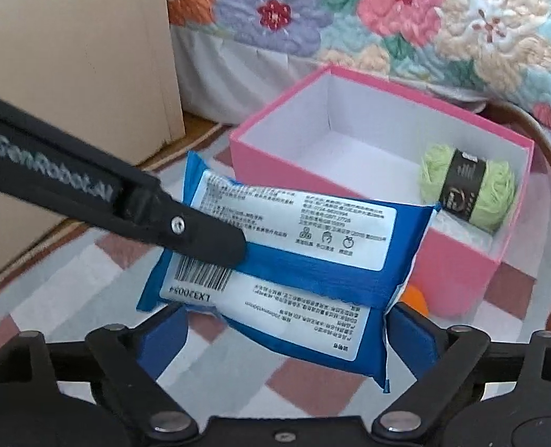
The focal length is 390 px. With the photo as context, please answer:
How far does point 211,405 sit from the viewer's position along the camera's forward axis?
1.003 ft

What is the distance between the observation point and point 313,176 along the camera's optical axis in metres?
0.341

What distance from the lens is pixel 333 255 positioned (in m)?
0.154

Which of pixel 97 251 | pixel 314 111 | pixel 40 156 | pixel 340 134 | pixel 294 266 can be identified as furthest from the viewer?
pixel 340 134

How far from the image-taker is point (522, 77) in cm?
33.9

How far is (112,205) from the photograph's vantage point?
0.094m

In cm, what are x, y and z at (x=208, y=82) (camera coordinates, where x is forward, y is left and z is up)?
(56.1, 10.3, 21.4)

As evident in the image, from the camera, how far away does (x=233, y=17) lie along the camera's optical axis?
0.489 metres

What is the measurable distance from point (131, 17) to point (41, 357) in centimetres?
45.3

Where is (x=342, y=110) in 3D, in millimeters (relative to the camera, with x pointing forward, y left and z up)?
(520, -93, 157)

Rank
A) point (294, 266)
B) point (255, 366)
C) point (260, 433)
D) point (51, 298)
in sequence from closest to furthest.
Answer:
point (260, 433) → point (294, 266) → point (255, 366) → point (51, 298)

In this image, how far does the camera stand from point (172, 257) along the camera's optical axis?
17.0 cm

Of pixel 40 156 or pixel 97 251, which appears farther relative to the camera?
pixel 97 251

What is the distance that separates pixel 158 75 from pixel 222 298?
423 mm

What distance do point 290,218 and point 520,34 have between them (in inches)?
13.33

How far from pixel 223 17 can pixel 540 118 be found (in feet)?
1.425

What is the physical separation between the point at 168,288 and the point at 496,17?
0.396 metres

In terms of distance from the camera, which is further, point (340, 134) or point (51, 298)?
point (340, 134)

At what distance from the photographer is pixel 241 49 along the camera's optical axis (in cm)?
52.3

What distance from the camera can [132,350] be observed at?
3.42 inches

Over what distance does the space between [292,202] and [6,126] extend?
11.9 centimetres

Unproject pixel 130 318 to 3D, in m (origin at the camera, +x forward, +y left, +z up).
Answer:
(0.364, 0.146, -0.095)

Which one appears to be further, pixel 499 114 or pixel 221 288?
pixel 499 114
